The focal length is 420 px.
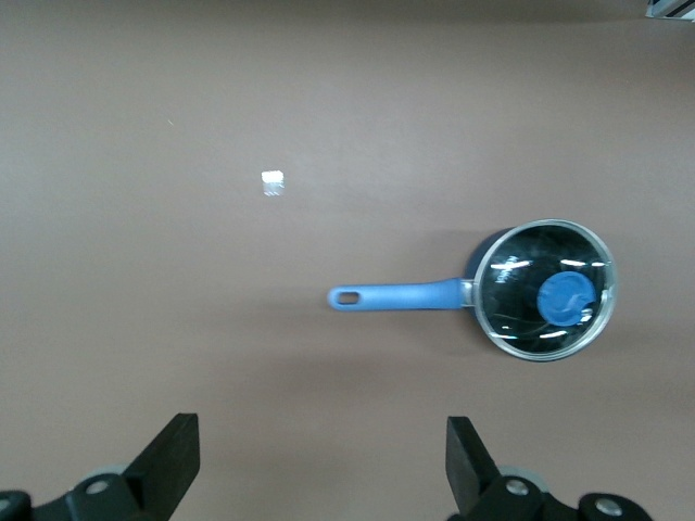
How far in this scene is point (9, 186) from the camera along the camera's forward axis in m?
0.572

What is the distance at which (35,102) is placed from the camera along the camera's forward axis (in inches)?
22.12

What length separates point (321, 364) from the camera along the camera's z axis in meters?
0.594

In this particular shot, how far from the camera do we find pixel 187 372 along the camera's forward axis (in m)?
0.595

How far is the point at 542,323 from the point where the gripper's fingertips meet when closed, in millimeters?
439

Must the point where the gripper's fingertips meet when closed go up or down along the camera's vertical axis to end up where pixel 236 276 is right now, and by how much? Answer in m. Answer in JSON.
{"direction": "up", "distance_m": 0.047}

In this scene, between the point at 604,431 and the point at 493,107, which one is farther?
the point at 604,431

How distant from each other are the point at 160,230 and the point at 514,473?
0.612 m

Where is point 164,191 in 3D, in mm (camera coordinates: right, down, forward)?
(-255, -101, 573)

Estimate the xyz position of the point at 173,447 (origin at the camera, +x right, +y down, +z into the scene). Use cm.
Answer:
(-5.5, 5.7, 13.0)

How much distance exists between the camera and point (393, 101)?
0.561 metres

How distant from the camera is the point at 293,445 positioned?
605 millimetres

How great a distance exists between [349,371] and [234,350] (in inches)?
6.50

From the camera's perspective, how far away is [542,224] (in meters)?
0.494

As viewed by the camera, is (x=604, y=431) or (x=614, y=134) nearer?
(x=614, y=134)

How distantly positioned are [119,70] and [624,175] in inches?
27.44

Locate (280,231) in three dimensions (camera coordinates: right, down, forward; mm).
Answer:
(-96, -46, 577)

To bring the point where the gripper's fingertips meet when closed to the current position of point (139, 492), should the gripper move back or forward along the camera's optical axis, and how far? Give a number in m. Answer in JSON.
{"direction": "back", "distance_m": 0.051}

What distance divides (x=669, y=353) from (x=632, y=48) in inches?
16.62

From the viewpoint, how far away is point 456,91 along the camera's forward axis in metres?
0.560

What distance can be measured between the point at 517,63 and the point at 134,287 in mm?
605

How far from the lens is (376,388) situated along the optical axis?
59.7 cm

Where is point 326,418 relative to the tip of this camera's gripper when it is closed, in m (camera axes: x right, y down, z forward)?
(-0.025, 0.157, 0.437)

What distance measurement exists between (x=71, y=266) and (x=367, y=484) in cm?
52.4
